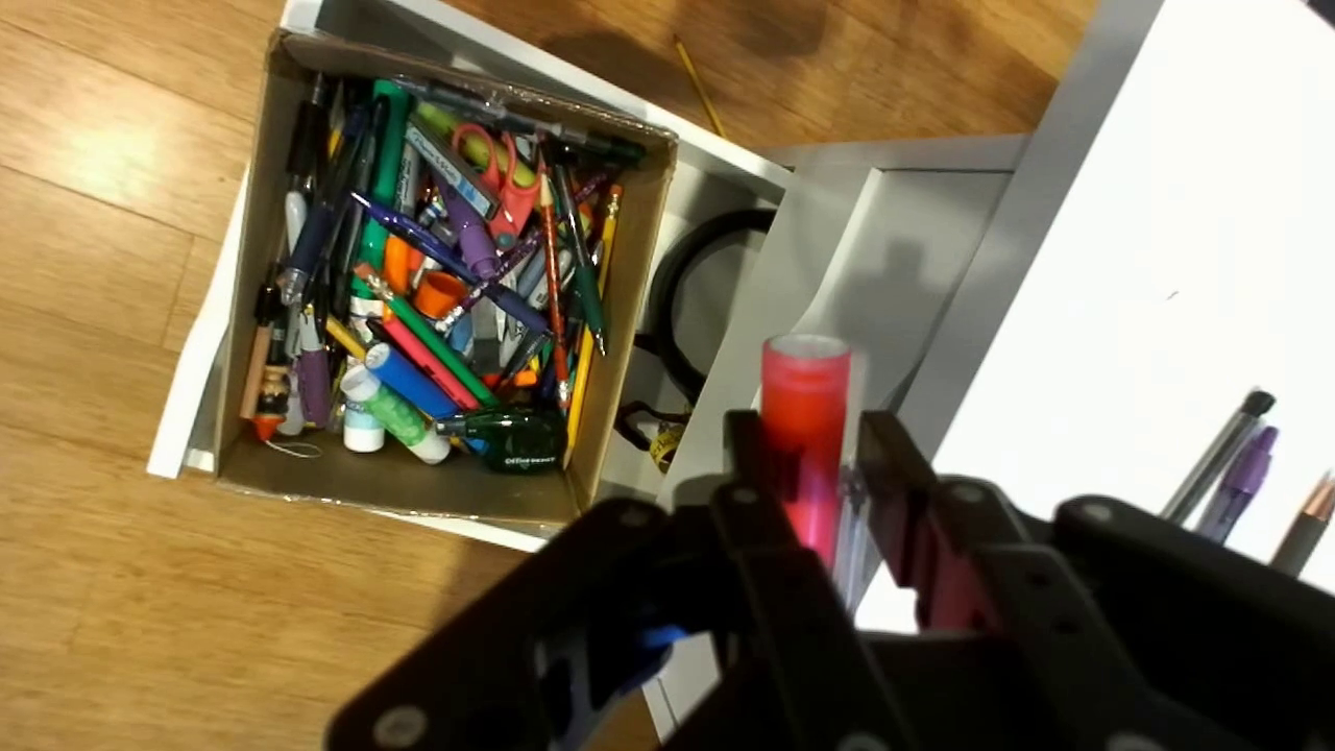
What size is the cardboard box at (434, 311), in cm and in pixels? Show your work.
Actual size ~ 24.2 cm
Endpoints: (399, 511), (477, 75)
Apparent size = sqrt((477 - 399)**2 + (511 - 75)**2) = 443 px
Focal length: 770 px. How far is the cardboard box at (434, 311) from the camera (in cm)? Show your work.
Distance = focal length * actual size / apparent size = 770 * 24.2 / 443 = 42.1 cm
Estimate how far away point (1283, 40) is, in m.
0.27
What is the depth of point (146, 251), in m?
0.86
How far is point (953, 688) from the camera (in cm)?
8.8
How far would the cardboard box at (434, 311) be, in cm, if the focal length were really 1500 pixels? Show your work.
Distance = focal length * actual size / apparent size = 1500 * 24.2 / 443 = 81.9 cm
